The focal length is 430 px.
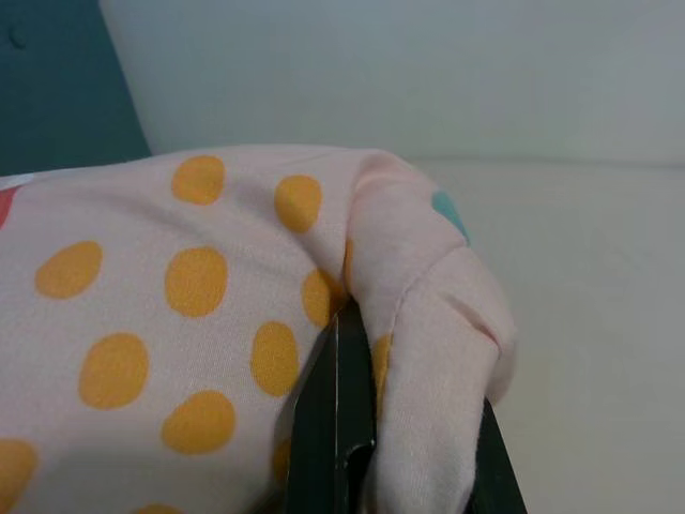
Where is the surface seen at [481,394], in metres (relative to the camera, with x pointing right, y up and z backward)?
(0.021, -0.022, -0.066)

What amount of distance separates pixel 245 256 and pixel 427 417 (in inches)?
2.12

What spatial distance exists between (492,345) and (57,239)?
0.089 meters

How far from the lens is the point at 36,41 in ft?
1.656

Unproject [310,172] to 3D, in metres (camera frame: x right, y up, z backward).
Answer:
(-0.008, 0.020, -0.110)

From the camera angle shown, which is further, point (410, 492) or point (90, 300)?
point (90, 300)

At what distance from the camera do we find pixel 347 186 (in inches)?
4.35

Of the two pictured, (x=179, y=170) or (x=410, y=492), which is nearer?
(x=410, y=492)

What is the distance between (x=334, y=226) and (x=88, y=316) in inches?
2.14

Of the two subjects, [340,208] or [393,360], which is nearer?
[393,360]

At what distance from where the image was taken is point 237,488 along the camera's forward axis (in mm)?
77

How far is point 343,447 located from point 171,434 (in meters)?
0.033

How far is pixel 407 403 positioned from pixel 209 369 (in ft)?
0.130

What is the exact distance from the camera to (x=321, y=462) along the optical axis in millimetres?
61

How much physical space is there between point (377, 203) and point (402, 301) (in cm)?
3.7

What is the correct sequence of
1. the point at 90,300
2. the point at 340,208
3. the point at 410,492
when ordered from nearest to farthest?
the point at 410,492
the point at 90,300
the point at 340,208

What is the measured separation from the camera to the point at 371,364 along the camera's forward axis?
3.00 inches

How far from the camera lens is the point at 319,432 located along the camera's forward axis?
0.066m

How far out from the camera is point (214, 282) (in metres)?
0.091

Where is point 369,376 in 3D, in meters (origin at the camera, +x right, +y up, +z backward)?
(0.004, -0.022, -0.074)

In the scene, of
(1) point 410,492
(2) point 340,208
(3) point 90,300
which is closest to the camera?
(1) point 410,492

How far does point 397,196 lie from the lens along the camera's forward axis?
10.9cm

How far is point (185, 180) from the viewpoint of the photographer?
0.337 ft
